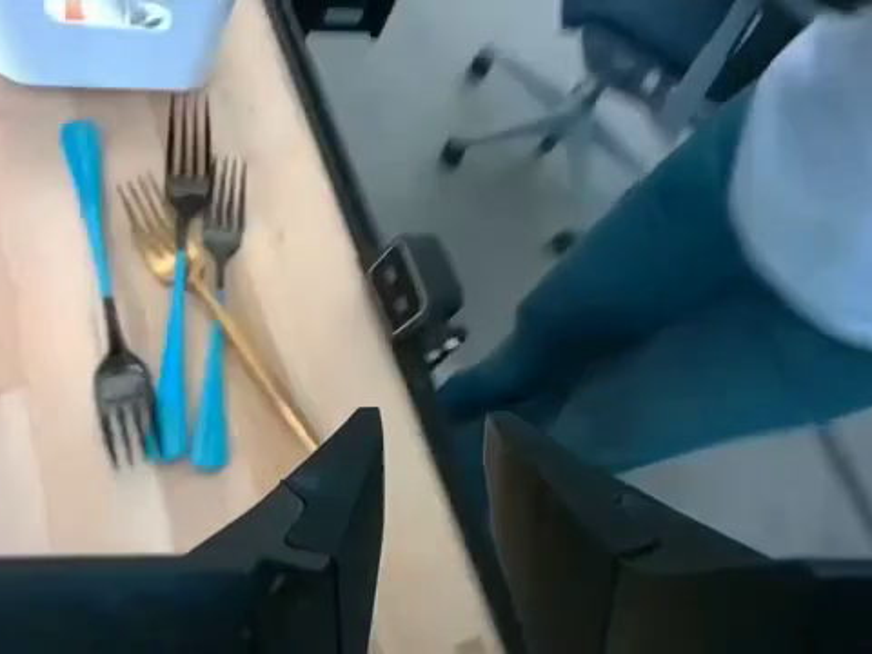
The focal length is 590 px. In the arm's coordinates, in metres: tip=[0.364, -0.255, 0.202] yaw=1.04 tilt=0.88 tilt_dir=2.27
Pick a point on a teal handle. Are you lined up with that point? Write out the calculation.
Teal handle: pixel (209, 444)
Going straight down, the gripper lands at: (246, 554)
Gap right in the picture ≈ -0.024 m
Gap up in the picture ≈ 0.050 m
Picture right, in the arm's axes = (cos(yaw), sin(yaw)) = (cos(1.04), sin(1.04)) = (0.506, 0.862)
Picture up, in the arm's axes = (-sin(yaw), cos(yaw)) = (-0.862, 0.506)
Move = gap right × picture right + gap up × picture up = -0.024 × (0.506, 0.862) + 0.050 × (-0.862, 0.506) = (-0.055, 0.005) m
New position = tip + move = (0.364, -0.255) + (-0.055, 0.005) = (0.309, -0.250) m
Distance to move = √((-0.055)² + 0.005²) = 0.055 m
Lined up (within 0.02 m)? 0.055 ≥ 0.02, so no
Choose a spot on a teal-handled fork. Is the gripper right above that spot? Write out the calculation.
Teal-handled fork: pixel (226, 209)
Going straight down, the gripper lands at: (246, 554)
Gap right in the picture ≈ -0.032 m
Gap up in the picture ≈ 0.187 m
Picture right, in the arm's axes = (cos(yaw), sin(yaw)) = (cos(1.04), sin(1.04)) = (0.506, 0.862)
Picture up, in the arm's axes = (-sin(yaw), cos(yaw)) = (-0.862, 0.506)
Move = gap right × picture right + gap up × picture up = -0.032 × (0.506, 0.862) + 0.187 × (-0.862, 0.506) = (-0.177, 0.067) m
New position = tip + move = (0.364, -0.255) + (-0.177, 0.067) = (0.187, -0.188) m
Distance to move = √((-0.177)² + 0.067²) = 0.189 m
Lined up (within 0.02 m)? 0.189 ≥ 0.02, so no
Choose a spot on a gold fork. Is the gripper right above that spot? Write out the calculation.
Gold fork: pixel (146, 206)
Going straight down, the gripper lands at: (246, 554)
Gap right in the picture ≈ -0.075 m
Gap up in the picture ≈ 0.179 m
Picture right, in the arm's axes = (cos(yaw), sin(yaw)) = (cos(1.04), sin(1.04)) = (0.506, 0.862)
Picture up, in the arm's axes = (-sin(yaw), cos(yaw)) = (-0.862, 0.506)
Move = gap right × picture right + gap up × picture up = -0.075 × (0.506, 0.862) + 0.179 × (-0.862, 0.506) = (-0.192, 0.026) m
New position = tip + move = (0.364, -0.255) + (-0.192, 0.026) = (0.172, -0.229) m
Distance to move = √((-0.192)² + 0.026²) = 0.194 m
Lined up (within 0.02 m)? 0.194 ≥ 0.02, so no
